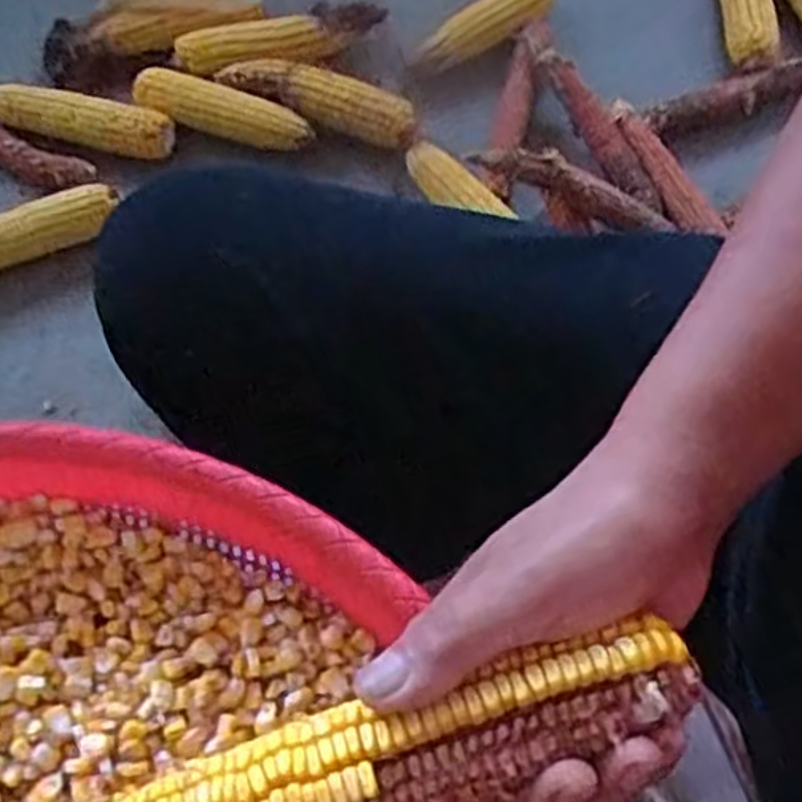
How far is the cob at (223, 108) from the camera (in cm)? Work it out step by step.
Edges: (133, 81), (312, 140)
True size ≈ 18.5 cm
Size in the image = √((312 - 133)² + (140 - 81)²) = 188 px
Focal length ≈ 970 px
Distance from the camera = focal length · true size / size in the image = 970 · 18.5 / 188 = 95.5 cm
